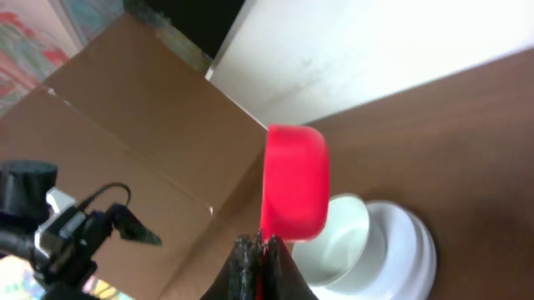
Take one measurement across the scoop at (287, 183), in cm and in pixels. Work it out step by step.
True span ≈ 2.5 cm
Edges: (263, 182), (328, 186)
Span in the image = sqrt((328 - 263)^2 + (186 - 182)^2) = 65 px
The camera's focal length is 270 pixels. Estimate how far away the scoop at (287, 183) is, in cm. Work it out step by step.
Depth = focal length * true span / span in the image = 270 * 2.5 / 65 = 10.4 cm
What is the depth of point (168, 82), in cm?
106.2
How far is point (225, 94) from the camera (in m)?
1.14
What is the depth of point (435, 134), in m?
0.42
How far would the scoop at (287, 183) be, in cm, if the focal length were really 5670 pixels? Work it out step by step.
Depth = focal length * true span / span in the image = 5670 * 2.5 / 65 = 218.1 cm
